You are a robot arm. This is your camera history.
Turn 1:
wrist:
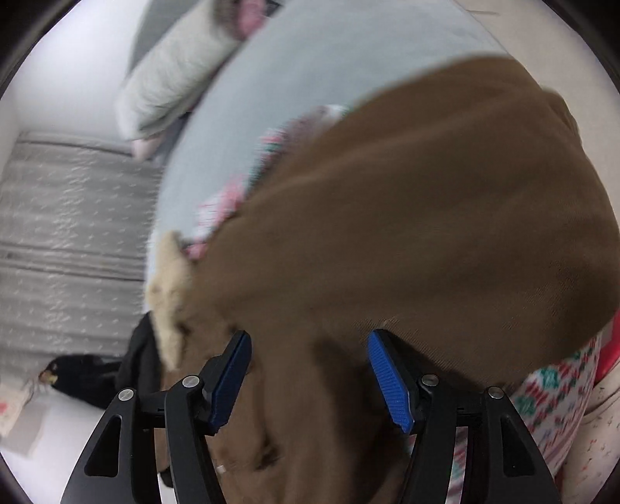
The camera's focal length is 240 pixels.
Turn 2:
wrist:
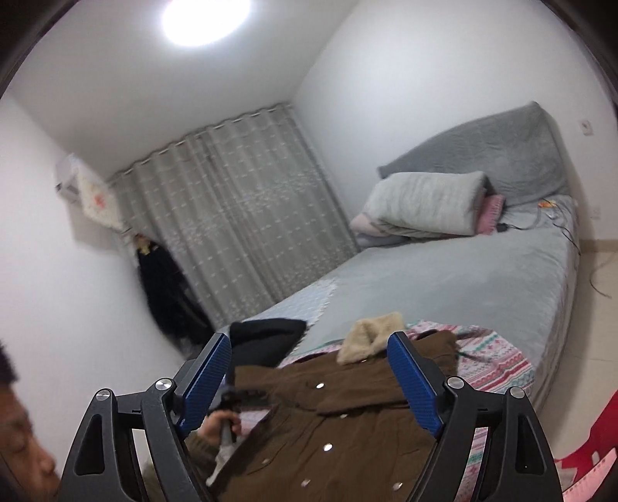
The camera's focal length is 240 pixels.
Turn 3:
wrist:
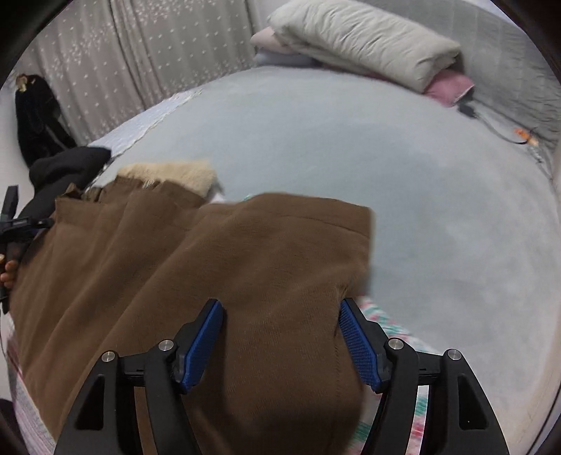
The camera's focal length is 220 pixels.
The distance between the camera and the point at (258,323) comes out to 11.7 centimetres.
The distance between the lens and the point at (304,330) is 11.2 centimetres.
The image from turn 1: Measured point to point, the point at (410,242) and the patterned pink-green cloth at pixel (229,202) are 22.5 centimetres apart.
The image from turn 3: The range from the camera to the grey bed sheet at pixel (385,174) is 27.5 centimetres.
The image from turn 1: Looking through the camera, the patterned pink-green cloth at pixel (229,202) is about 26.4 centimetres away.
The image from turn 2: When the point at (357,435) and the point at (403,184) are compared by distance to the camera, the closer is the point at (357,435).
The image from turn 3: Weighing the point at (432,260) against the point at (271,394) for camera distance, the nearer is the point at (271,394).
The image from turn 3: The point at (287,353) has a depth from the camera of 10.5 centimetres.
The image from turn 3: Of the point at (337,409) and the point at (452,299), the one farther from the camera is the point at (452,299).
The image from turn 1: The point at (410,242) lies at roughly 10.3 centimetres from the camera.
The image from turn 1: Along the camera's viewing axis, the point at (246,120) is 31.4 centimetres out.
